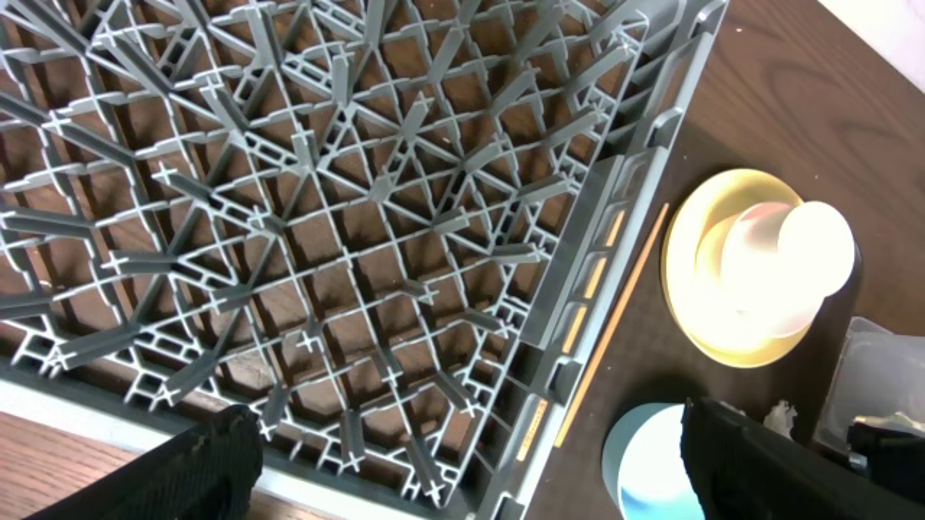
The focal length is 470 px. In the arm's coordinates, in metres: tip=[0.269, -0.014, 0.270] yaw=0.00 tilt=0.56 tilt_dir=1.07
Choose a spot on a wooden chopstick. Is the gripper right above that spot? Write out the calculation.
Wooden chopstick: at (654, 233)
Going straight down, the gripper lands at: (360, 314)
Error right in the image ~ 0.262 m
Error up in the image ~ 0.071 m
Image right, in the arm's axes = (cos(yaw), sin(yaw)) = (cos(0.00), sin(0.00)) = (1.000, 0.000)
Image up, in the arm's axes = (-sin(yaw), cos(yaw)) = (0.000, 1.000)
Move = error right * image right + error up * image up = 0.262 * (1.000, 0.000) + 0.071 * (0.000, 1.000) = (0.262, 0.071) m
Target = tip + move = (0.269, -0.014) + (0.262, 0.071) = (0.531, 0.057) m
Length of the move = sqrt(0.262**2 + 0.071**2) = 0.271 m
Lined up (within 0.02 m)? 0.271 >= 0.02, so no
